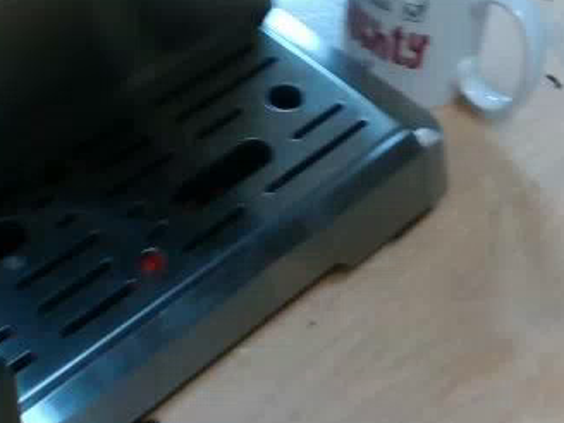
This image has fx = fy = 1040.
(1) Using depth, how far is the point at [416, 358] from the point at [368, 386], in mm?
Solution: 27mm
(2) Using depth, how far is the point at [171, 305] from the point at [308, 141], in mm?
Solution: 110mm
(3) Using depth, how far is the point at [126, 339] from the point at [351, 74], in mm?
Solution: 188mm
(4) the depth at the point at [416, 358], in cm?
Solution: That's 47.5cm.
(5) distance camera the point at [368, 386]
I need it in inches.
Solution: Its depth is about 18.3in.
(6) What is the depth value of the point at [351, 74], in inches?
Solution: 20.5in, roughly.
